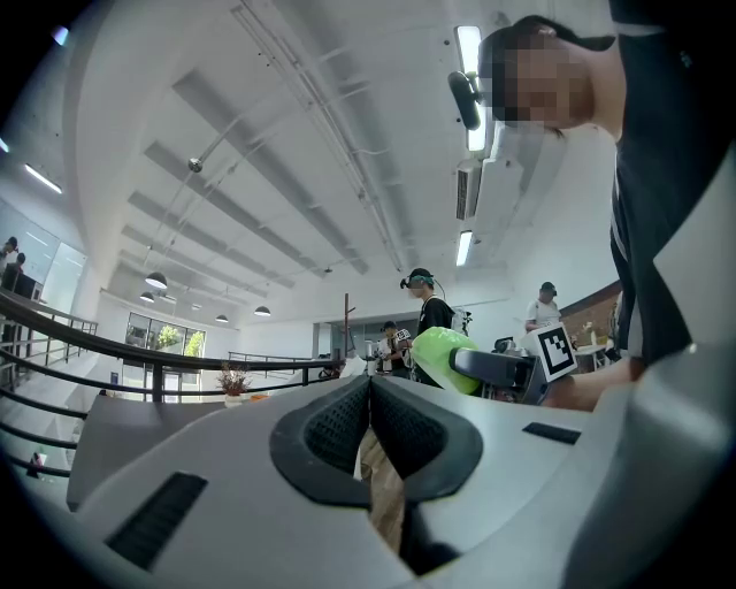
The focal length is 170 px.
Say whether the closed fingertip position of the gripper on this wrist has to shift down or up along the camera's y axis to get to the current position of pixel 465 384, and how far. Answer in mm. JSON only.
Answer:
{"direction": "down", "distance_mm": 52}

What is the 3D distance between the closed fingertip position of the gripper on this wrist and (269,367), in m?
1.656

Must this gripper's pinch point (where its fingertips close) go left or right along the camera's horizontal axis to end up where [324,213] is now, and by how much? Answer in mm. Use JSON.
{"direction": "left", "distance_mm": 855}

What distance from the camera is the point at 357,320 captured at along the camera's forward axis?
5474 millimetres

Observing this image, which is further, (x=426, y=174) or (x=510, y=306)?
(x=510, y=306)

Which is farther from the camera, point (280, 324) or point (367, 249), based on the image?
point (280, 324)

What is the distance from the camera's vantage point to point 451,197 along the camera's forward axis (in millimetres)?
2666

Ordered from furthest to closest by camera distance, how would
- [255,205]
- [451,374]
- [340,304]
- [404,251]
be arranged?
[340,304] > [404,251] > [255,205] > [451,374]

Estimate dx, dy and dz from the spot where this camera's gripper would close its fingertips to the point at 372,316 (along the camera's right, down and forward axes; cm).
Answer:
(11.4, 68.9, 497.2)

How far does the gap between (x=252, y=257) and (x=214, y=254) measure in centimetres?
113.1

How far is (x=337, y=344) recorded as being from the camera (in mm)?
6010

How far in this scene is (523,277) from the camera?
339.2 cm

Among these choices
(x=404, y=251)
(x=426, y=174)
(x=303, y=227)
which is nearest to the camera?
(x=426, y=174)

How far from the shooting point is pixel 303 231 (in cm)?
379.7

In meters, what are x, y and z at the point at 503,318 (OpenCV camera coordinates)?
(3.502, 0.682, 3.820)

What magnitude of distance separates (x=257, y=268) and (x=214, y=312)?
324.9 centimetres

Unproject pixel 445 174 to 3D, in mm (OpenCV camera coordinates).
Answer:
(1196, -1814, 2249)

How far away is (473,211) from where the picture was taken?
2.117 metres

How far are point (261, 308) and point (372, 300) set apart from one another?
335.0cm

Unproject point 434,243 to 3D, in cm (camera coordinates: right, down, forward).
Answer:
(160.0, -117.5, 397.0)

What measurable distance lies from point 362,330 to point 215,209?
543.1cm

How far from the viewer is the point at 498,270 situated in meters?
4.142

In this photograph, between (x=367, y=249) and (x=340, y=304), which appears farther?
(x=340, y=304)

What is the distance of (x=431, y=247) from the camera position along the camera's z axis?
4173 mm

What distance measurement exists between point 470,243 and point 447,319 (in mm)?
2393

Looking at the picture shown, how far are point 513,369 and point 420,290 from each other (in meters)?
1.353

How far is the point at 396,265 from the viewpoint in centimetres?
467.4
